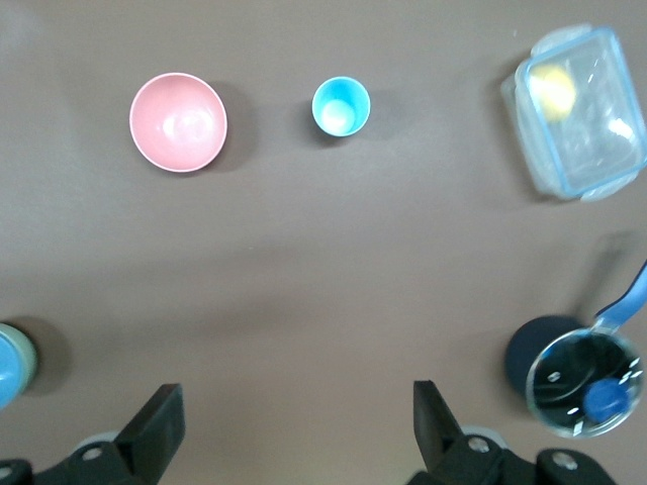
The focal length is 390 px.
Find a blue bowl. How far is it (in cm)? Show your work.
Location: (340, 101)
Opposite edges: (341, 77), (341, 135)
Size in pixels = 135 - 77 = 58 px
True size ~ 8.4 cm
Distance = focal length * true size / size in pixels = 390 * 8.4 / 58 = 56.5 cm
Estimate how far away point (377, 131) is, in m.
0.60
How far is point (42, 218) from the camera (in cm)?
60.8
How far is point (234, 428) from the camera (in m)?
0.67
